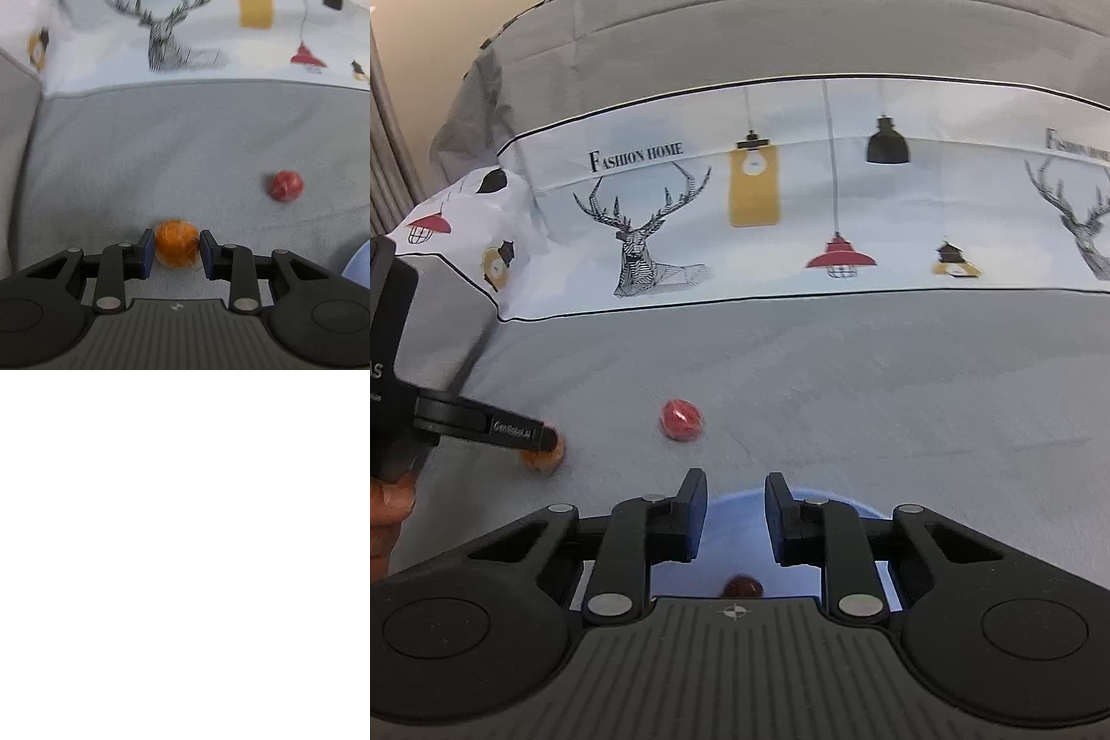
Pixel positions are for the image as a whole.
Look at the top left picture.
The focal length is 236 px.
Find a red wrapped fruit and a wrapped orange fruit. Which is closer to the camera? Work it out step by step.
Red wrapped fruit: pixel (286, 186), depth ≈ 20.5 cm
Wrapped orange fruit: pixel (175, 247), depth ≈ 14.9 cm
Comparison: 14.9 < 20.5
Answer: wrapped orange fruit
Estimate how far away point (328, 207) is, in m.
0.214
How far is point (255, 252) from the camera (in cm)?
19.3
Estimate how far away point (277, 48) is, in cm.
33.6
